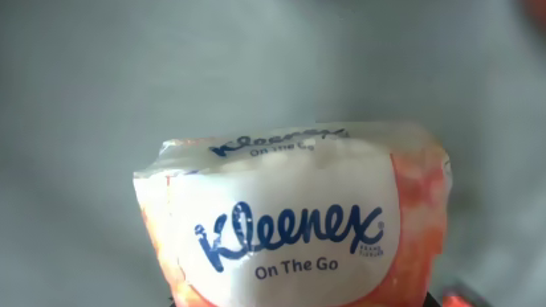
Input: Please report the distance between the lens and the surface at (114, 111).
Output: 157 mm
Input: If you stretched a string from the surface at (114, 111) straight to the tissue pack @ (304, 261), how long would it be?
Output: 112 mm
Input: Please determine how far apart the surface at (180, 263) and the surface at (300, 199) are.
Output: 22 mm
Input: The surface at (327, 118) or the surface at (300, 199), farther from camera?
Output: The surface at (327, 118)
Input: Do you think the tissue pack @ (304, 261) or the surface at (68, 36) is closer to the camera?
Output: The tissue pack @ (304, 261)
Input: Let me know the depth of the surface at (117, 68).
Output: 153 mm
